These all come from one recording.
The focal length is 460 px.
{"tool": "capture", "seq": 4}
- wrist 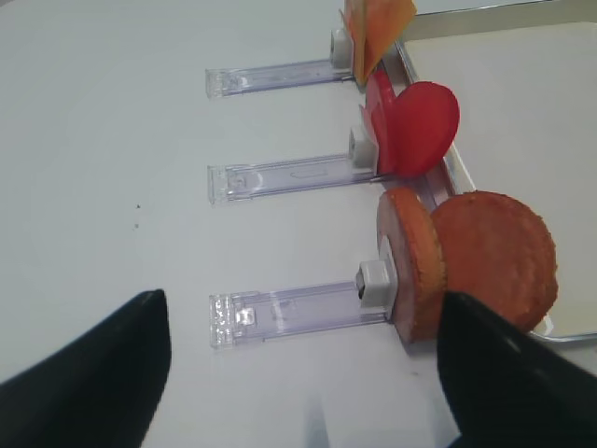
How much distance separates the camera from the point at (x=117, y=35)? 554mm from the camera.
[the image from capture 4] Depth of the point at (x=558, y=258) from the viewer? Roughly 352mm.
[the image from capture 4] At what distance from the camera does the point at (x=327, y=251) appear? Close to 369mm.
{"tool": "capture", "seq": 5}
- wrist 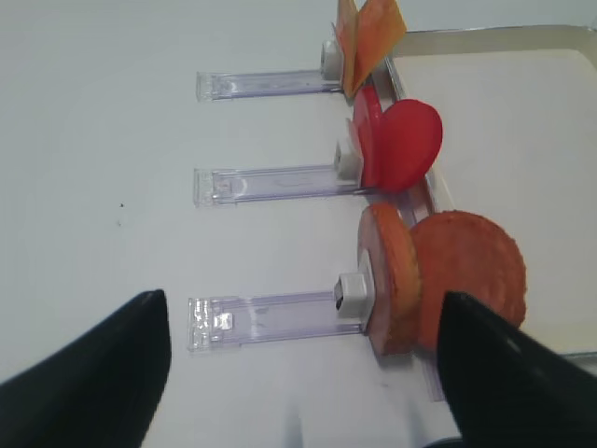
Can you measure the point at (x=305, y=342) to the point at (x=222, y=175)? My estimate is 174mm.
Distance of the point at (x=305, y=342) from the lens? Estimated at 335mm.
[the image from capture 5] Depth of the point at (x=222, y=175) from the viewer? Depth: 426mm.
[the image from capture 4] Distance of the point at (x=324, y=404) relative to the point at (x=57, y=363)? My estimate is 250mm.
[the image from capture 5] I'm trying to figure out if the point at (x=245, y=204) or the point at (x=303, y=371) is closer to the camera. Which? The closer one is the point at (x=303, y=371).
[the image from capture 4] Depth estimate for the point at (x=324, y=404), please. It's 302mm away.
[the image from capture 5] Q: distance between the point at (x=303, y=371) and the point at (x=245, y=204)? approx 152mm
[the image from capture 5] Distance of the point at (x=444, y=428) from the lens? Looks like 303mm.
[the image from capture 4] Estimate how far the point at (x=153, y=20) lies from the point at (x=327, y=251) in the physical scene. About 389mm.
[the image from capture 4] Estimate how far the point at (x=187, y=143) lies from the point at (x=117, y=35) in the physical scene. That's roughly 210mm.
